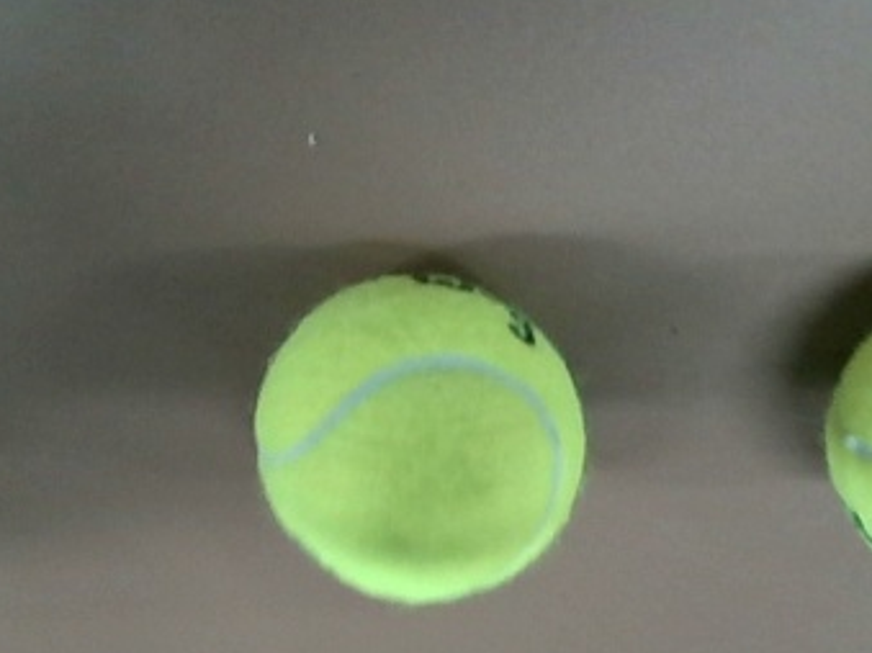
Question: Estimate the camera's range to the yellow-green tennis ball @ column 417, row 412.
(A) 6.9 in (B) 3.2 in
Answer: A

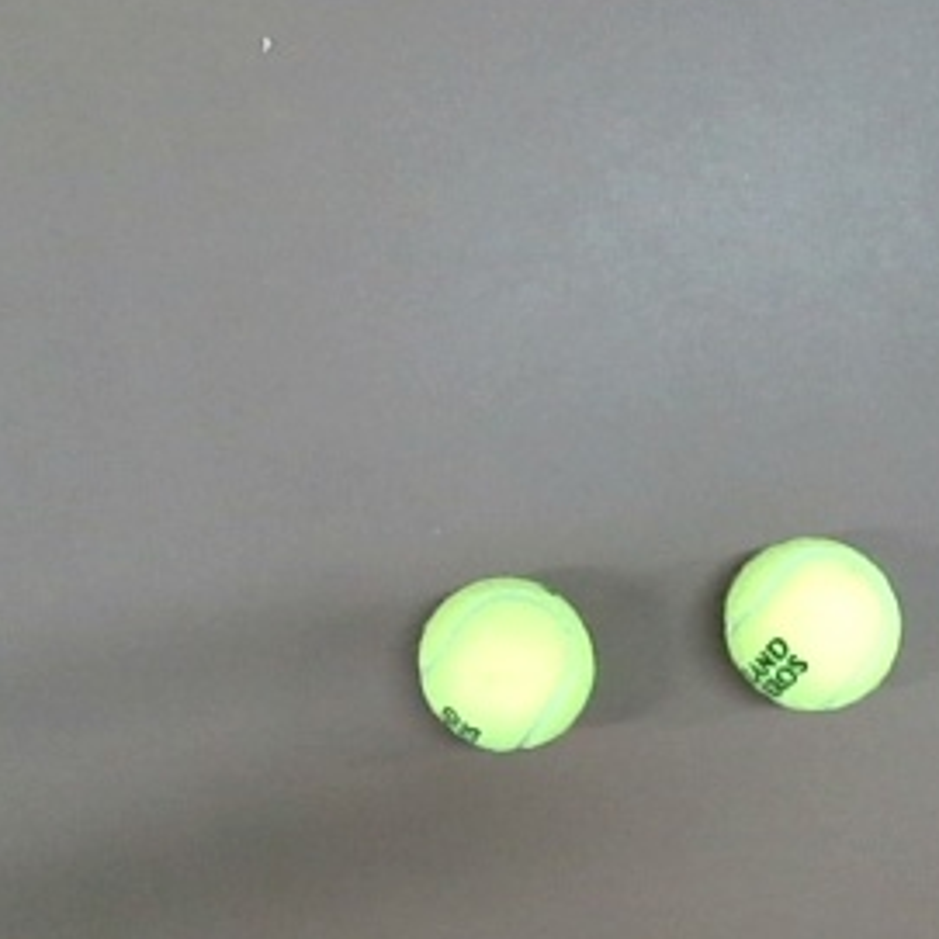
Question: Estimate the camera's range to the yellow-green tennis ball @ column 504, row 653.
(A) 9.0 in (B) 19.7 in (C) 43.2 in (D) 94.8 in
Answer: B

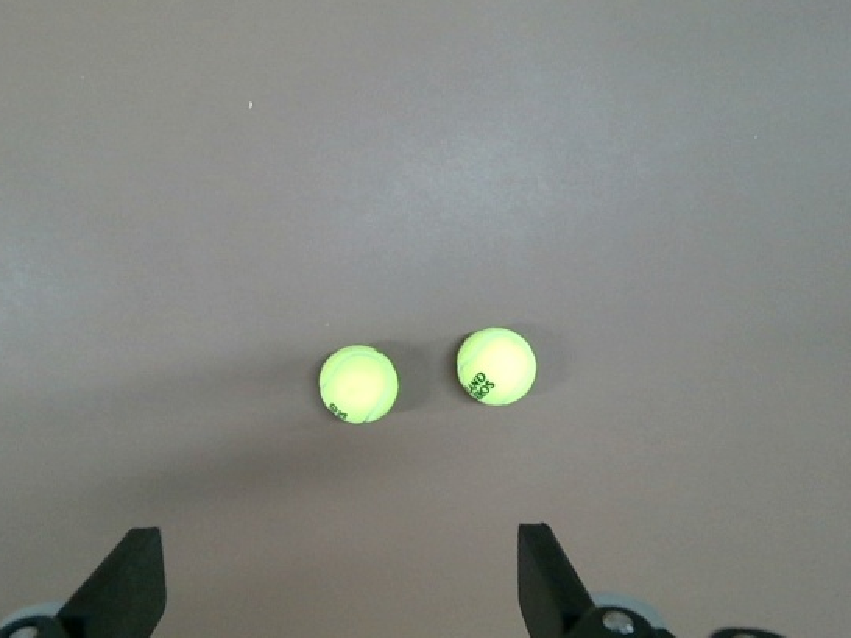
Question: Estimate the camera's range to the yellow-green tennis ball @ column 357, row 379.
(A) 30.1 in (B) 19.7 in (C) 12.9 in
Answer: B

